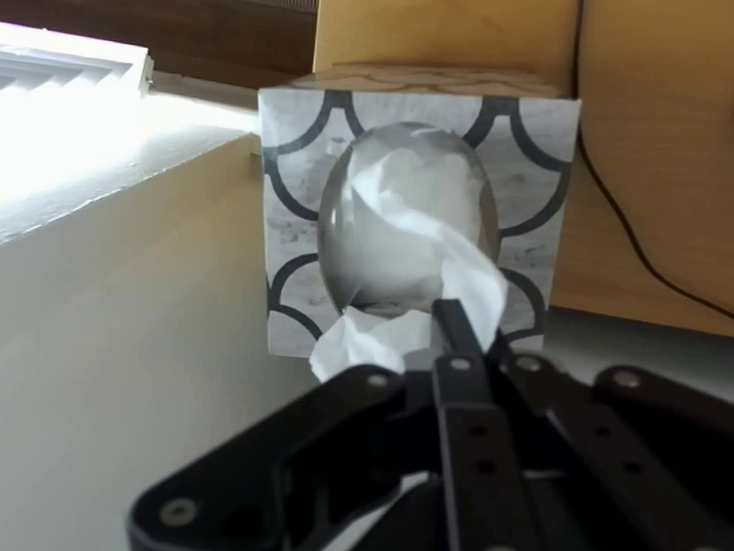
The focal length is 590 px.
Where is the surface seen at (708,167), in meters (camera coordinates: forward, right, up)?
(0.324, 0.183, 0.058)

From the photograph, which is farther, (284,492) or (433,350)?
(433,350)

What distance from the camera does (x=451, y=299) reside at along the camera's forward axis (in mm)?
166

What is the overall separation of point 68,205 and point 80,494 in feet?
0.621

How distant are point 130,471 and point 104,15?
1.112m

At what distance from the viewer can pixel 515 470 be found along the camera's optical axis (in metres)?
0.089

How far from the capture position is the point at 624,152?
32.6 cm

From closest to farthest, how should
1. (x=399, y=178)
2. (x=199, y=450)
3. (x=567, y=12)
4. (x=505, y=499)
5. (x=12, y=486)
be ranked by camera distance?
(x=505, y=499) < (x=399, y=178) < (x=12, y=486) < (x=199, y=450) < (x=567, y=12)

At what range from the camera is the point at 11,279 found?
295mm

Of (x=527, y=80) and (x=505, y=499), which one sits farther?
(x=527, y=80)

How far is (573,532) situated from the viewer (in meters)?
0.086

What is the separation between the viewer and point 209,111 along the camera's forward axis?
0.616 m

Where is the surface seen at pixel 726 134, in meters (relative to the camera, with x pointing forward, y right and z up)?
(0.316, 0.188, 0.074)

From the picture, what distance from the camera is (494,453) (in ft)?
0.305

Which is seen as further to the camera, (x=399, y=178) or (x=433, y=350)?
(x=399, y=178)

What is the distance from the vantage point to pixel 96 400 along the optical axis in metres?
0.273

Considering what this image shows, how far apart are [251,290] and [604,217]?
0.226 m

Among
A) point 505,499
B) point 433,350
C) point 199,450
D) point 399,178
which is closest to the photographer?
point 505,499

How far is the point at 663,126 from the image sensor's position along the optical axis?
0.319 meters

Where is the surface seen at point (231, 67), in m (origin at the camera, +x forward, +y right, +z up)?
(1.103, -0.255, 0.391)

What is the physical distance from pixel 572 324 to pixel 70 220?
31.2cm

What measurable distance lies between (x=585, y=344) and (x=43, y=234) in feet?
1.053

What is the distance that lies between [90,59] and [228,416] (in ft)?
1.493
